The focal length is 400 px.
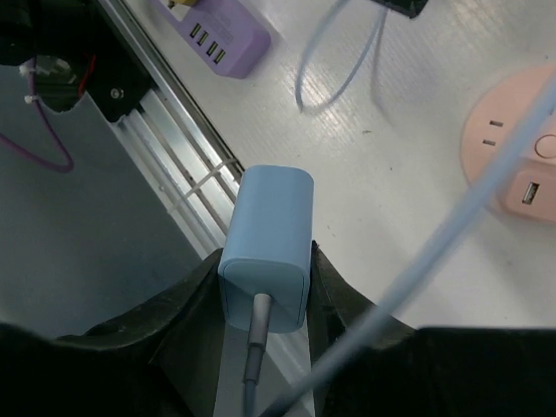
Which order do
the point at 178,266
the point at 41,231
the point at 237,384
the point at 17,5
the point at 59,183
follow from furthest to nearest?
1. the point at 41,231
2. the point at 59,183
3. the point at 178,266
4. the point at 17,5
5. the point at 237,384

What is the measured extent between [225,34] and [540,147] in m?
0.240

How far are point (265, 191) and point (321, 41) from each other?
0.226 meters

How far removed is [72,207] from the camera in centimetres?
47.5

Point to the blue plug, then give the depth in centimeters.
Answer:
(266, 243), 11.6 centimeters

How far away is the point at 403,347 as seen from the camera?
0.032 m

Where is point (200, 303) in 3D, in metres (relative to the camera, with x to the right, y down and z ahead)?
(-0.018, 0.021, 0.090)

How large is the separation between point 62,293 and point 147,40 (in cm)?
34.7

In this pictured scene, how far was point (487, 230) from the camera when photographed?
11.61 inches

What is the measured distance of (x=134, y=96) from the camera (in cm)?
39.0

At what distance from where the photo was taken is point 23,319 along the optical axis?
574 millimetres

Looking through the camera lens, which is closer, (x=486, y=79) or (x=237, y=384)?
(x=237, y=384)

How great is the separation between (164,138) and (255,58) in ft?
0.431

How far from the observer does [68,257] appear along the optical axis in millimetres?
498

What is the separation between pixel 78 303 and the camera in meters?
0.513

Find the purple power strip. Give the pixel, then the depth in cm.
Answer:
[228,42], 31.4 cm

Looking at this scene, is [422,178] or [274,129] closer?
[422,178]

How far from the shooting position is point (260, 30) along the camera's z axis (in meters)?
0.314

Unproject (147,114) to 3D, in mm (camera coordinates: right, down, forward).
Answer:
(-134, -96, 403)
